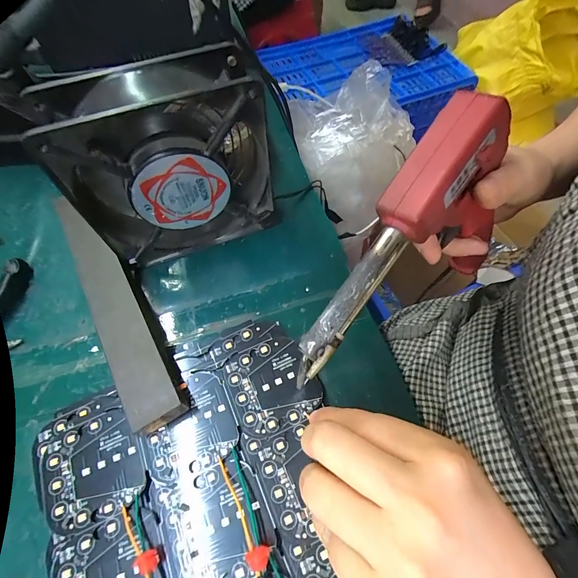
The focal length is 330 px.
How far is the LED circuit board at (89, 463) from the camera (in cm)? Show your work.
Opposite edges: (35, 489), (139, 439)
Actual size: about 6.7 cm
Size in the image = sqrt((139 - 35)^2 + (489 - 439)^2) = 115 px
Depth = focal length * actual size / size in the image = 330 * 6.7 / 115 = 19.2 cm
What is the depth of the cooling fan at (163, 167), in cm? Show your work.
Opposite edges: (23, 143), (264, 91)
Actual size: about 16.4 cm
Size in the image = sqrt((264 - 23)^2 + (143 - 91)^2) = 247 px
Depth = focal length * actual size / size in the image = 330 * 16.4 / 247 = 21.9 cm
